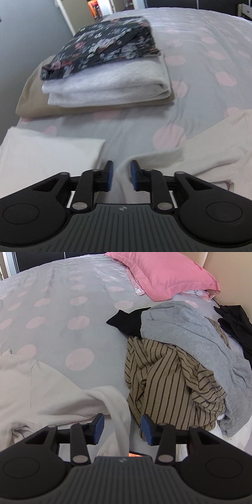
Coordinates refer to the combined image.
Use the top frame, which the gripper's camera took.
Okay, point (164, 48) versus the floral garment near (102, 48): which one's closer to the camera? the floral garment near (102, 48)
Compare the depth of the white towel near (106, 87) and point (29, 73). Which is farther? point (29, 73)
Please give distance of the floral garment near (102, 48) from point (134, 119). 175 mm
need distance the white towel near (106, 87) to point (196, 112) 214 mm
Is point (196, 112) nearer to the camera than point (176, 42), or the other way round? point (196, 112)
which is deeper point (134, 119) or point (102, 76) point (134, 119)
